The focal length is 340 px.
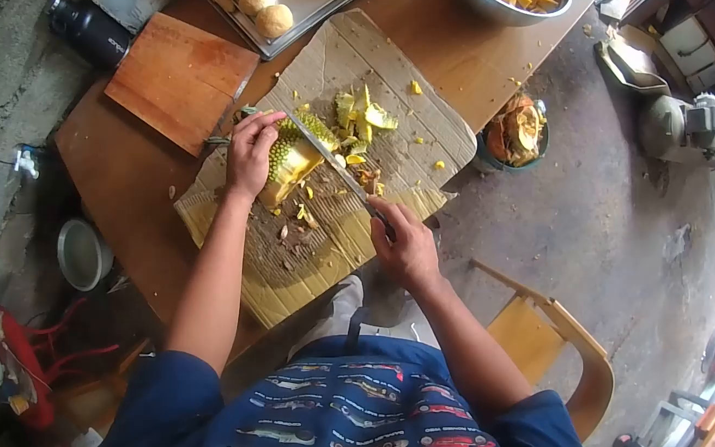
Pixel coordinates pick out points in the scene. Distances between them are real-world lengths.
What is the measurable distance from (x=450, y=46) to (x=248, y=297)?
707 millimetres

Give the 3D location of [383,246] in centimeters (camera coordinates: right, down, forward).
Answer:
(3.8, 3.4, 48.9)

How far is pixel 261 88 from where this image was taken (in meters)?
0.655

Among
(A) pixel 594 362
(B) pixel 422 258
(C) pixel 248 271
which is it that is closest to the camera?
(B) pixel 422 258

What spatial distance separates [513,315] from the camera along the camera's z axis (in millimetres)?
1011

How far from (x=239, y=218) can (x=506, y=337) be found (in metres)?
1.012

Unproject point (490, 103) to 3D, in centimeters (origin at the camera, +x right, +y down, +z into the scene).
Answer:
(30.2, -26.3, 67.7)

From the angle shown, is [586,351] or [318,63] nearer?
[318,63]

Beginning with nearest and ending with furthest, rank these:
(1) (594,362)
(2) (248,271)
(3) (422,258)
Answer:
1. (3) (422,258)
2. (2) (248,271)
3. (1) (594,362)

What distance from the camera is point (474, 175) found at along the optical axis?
148.0cm

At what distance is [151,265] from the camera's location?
672 millimetres

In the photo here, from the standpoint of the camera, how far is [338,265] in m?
0.670

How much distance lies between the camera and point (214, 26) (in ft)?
2.163

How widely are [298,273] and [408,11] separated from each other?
2.130ft

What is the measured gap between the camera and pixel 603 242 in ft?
5.015

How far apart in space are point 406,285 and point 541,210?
134.8 centimetres

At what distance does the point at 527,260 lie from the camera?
59.43 inches

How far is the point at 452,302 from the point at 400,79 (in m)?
0.473

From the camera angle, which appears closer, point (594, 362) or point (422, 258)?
point (422, 258)

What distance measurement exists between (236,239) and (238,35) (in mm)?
503

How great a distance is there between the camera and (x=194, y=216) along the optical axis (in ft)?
2.064

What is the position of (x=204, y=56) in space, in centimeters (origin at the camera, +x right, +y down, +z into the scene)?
(-35.0, -37.1, 63.8)
